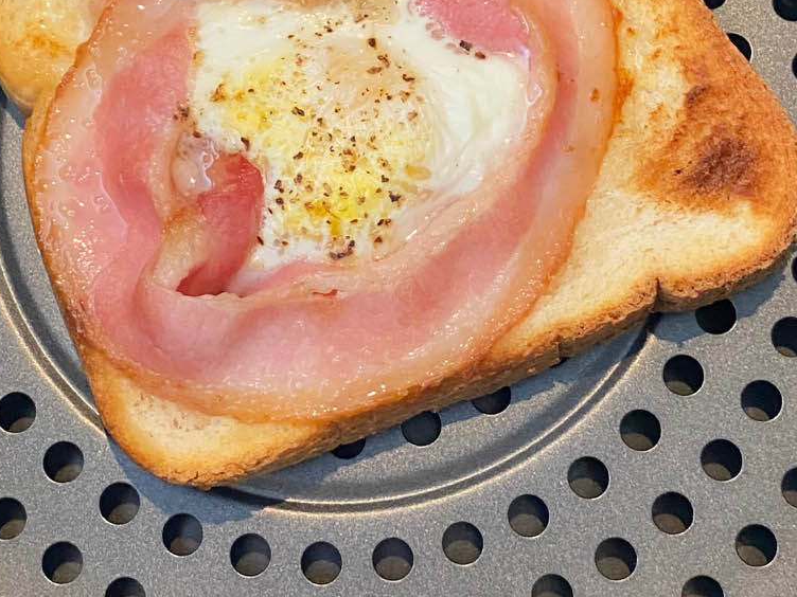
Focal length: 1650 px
The Euclidean distance from the fried egg @ [352, 118] to the slice of toast @ [655, 163] measures 4 cm.
The round perforated plate has a depth from the camera of 24 cm.
The distance from the camera to the fried egg is 23 cm.
From the look of it, the slice of toast is 24 cm from the camera.
Along the camera's viewing axis, the bacon rash @ [208, 214] is 23 cm out.
The vector from the round perforated plate @ [462, 508] to the bacon rash @ [208, 214] has a length of 6 cm.
From the lens, the spot at [638, 542] is about 23 cm away.
In this image, the depth of the spot at [133, 146] is roughly 24 cm.
